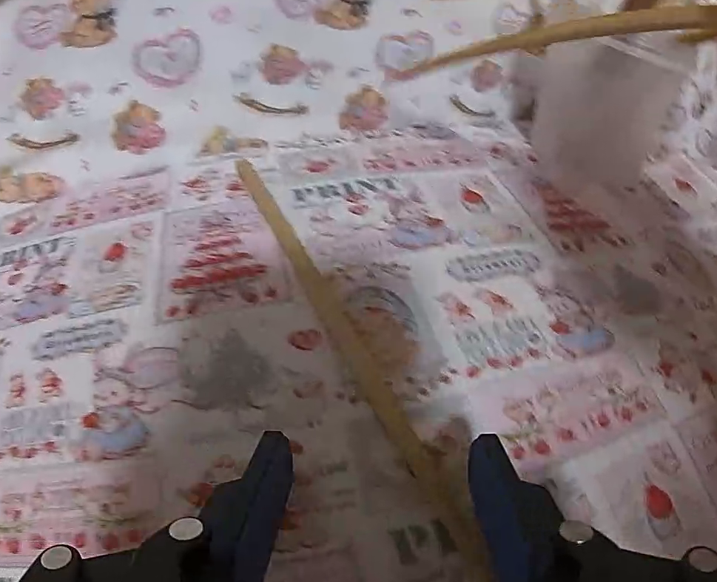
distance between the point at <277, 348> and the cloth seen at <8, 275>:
15.5 cm
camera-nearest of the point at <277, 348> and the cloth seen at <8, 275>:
the point at <277, 348>
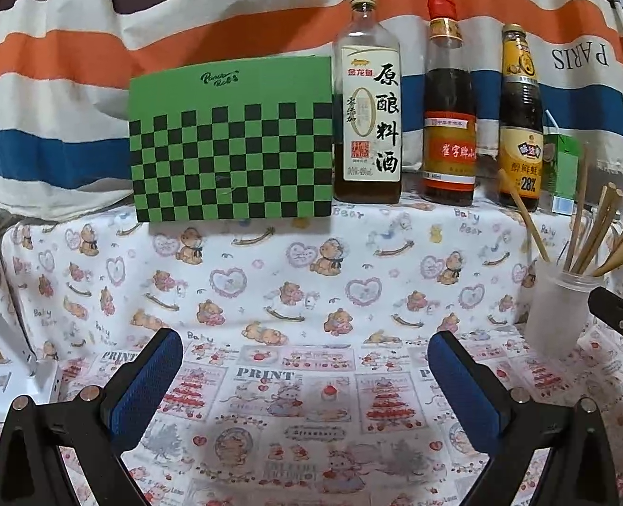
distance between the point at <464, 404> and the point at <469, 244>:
24.0 cm
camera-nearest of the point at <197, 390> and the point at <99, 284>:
the point at <197, 390>
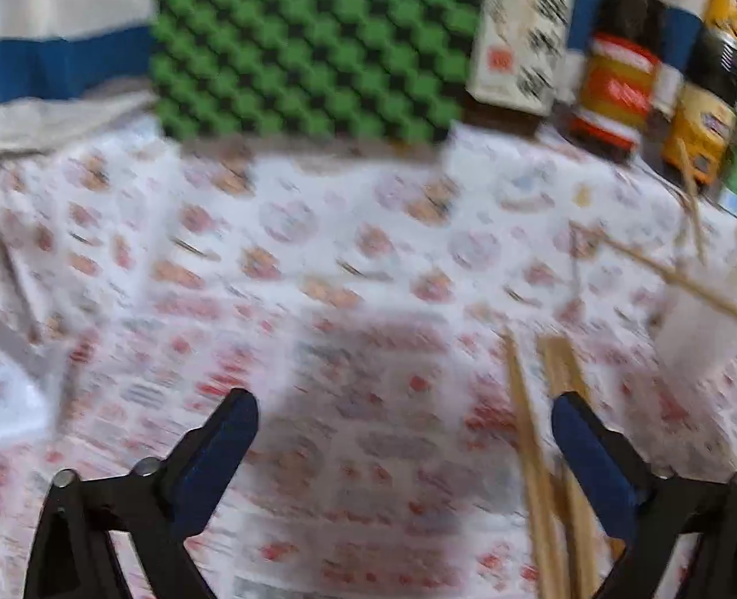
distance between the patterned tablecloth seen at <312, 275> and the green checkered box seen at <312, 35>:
17.0 cm
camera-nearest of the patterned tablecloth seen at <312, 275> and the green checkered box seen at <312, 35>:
the green checkered box
